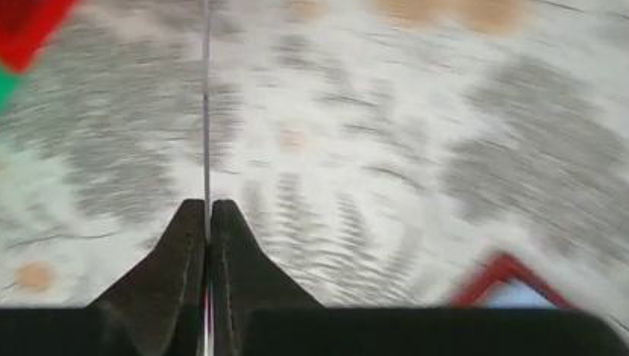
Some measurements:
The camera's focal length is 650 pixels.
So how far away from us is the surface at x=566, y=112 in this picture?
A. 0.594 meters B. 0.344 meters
B
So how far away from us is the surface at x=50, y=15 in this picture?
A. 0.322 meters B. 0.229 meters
B
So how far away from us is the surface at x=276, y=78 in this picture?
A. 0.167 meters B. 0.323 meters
B
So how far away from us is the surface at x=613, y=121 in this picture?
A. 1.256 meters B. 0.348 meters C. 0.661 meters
B
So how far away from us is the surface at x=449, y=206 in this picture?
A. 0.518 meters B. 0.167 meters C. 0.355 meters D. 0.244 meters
C
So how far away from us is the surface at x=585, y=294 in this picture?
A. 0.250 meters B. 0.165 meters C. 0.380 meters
C
